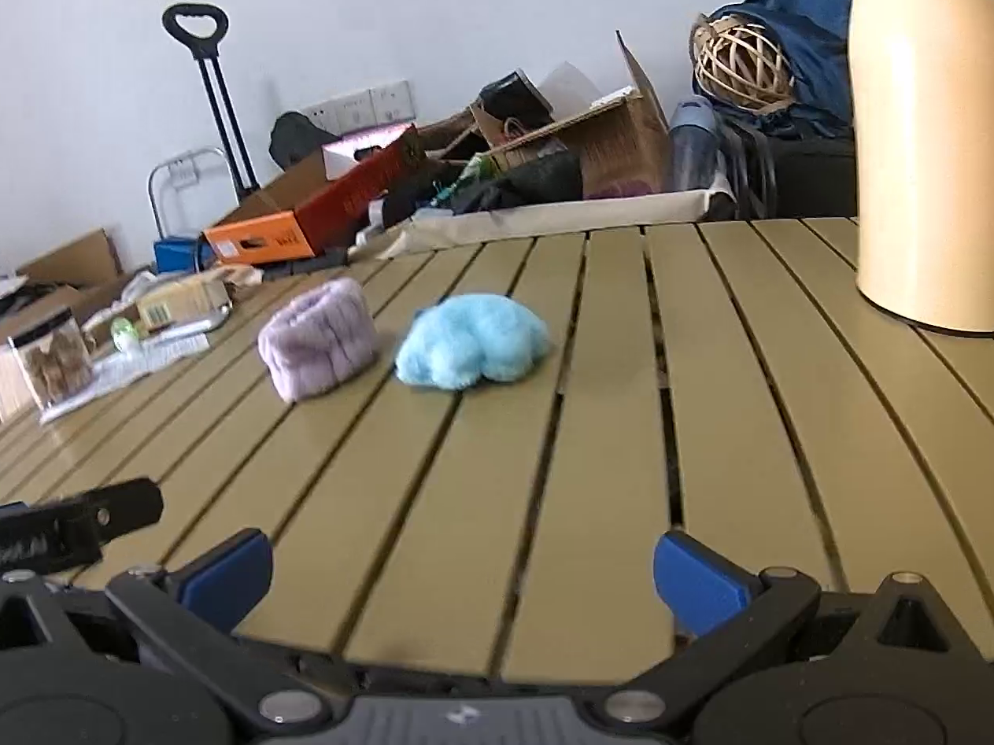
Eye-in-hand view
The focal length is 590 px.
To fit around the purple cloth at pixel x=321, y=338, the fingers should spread 8.2 centimeters.
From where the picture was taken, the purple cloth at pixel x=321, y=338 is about 38.3 centimeters away.
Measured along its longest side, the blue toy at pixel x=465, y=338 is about 9.3 centimeters.
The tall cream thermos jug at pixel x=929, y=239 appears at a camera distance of 27.1 centimeters.
